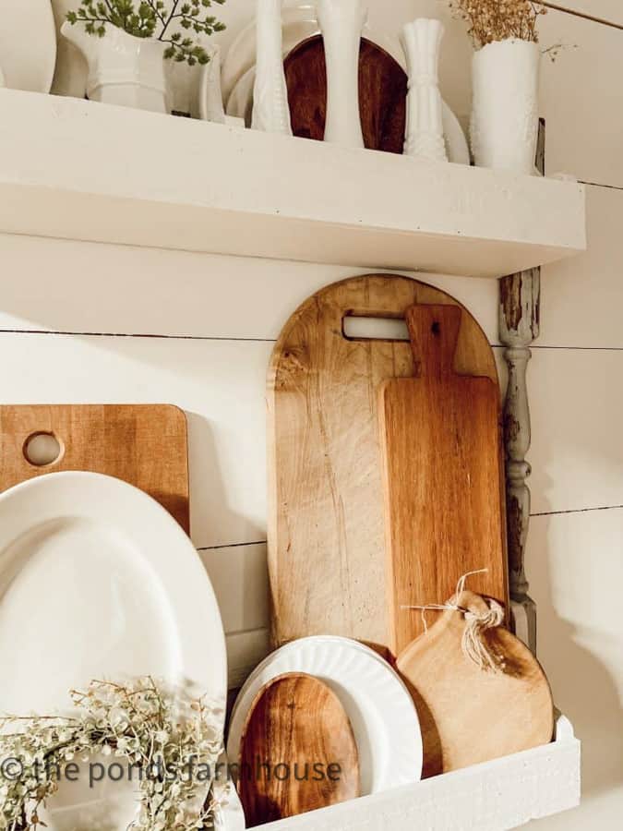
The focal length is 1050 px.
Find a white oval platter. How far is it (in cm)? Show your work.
Position in the image: (358, 699)
Edges: (268, 656), (421, 749)
Size in pixels = sqrt((421 - 268)^2 + (749 - 656)^2) = 179 px
True size: about 19.1 cm
Distance = focal length * true size / size in pixels = 1050 * 19.1 / 179 = 112.0 cm
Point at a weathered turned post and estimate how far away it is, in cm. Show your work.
Position in the image: (518, 420)
Edges: (518, 634), (544, 125)
Size in pixels = sqrt((544 - 518)^2 + (634 - 125)^2) = 510 px
True size: about 62.9 cm
Distance = focal length * true size / size in pixels = 1050 * 62.9 / 510 = 129.5 cm
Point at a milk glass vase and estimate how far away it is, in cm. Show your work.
Position in the image: (425, 90)
Edges: (421, 18), (426, 158)
Size in pixels = sqrt((426 - 421)^2 + (158 - 18)^2) = 140 px
True size: about 15.1 cm
Distance = focal length * true size / size in pixels = 1050 * 15.1 / 140 = 113.2 cm
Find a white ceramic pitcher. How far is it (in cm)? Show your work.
Position in the image: (138, 73)
Edges: (61, 30), (221, 104)
Size in pixels = sqrt((221 - 61)^2 + (104 - 30)^2) = 176 px
True size: about 17.0 cm
Distance = focal length * true size / size in pixels = 1050 * 17.0 / 176 = 101.4 cm
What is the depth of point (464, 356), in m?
1.269
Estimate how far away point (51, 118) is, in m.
0.935
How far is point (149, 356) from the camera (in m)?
1.132
